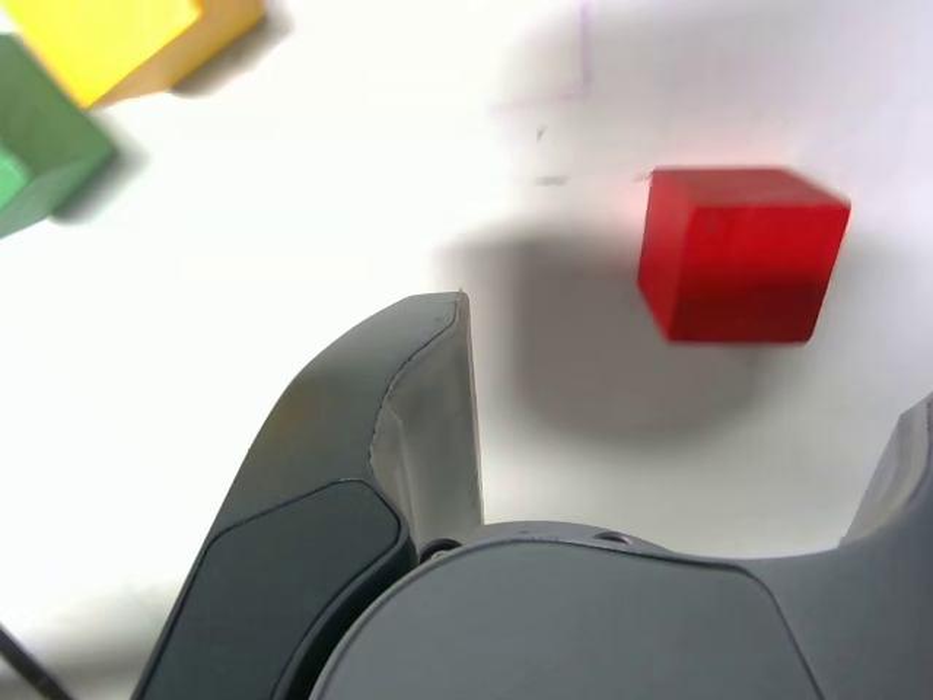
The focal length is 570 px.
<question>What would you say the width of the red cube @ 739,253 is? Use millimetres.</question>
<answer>Roughly 53 millimetres</answer>
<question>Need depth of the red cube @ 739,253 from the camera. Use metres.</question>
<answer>Roughly 0.145 metres</answer>
